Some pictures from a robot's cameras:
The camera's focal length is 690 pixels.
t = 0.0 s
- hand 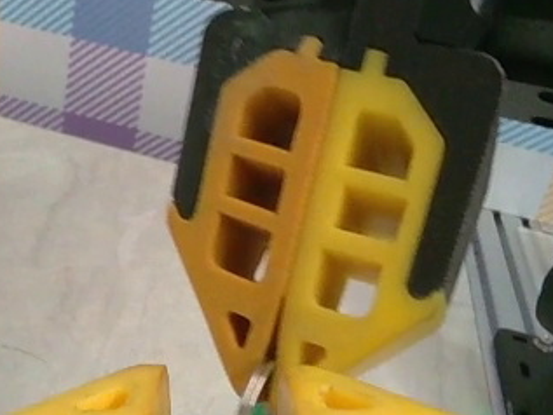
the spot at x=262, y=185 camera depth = 12.8 centimetres.
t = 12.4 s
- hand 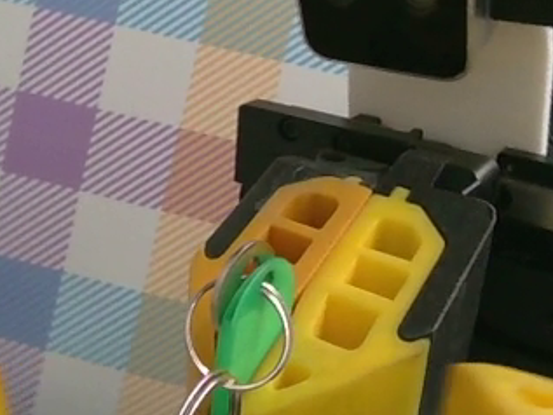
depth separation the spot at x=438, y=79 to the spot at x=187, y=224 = 55.3 centimetres.
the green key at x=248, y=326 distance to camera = 12.2 centimetres.
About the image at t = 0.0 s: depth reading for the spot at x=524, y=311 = 59.7 centimetres.
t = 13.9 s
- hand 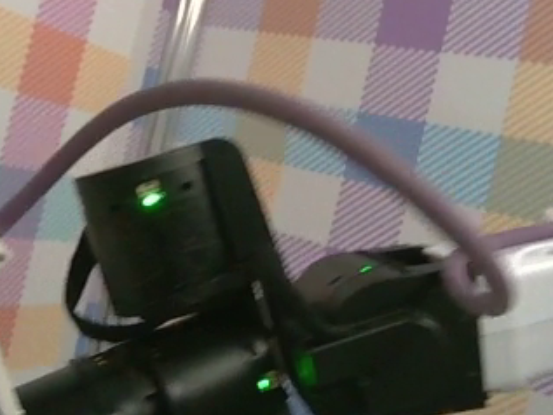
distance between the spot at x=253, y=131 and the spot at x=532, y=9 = 38.2 centimetres.
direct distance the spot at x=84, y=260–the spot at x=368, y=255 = 12.6 centimetres.
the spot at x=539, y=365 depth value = 29.3 centimetres.
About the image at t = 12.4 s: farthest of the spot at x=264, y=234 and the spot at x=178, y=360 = The spot at x=178, y=360.
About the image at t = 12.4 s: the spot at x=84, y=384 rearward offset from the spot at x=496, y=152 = 55.5 centimetres.
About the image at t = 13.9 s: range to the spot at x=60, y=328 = 94.8 centimetres.
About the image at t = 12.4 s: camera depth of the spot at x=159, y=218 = 70.9 centimetres.
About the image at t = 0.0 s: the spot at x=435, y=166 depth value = 11.0 centimetres.
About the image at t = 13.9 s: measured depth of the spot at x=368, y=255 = 31.8 centimetres.
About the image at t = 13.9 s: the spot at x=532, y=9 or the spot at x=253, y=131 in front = The spot at x=532, y=9.
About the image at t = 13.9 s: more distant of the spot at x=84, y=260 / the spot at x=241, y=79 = The spot at x=241, y=79.
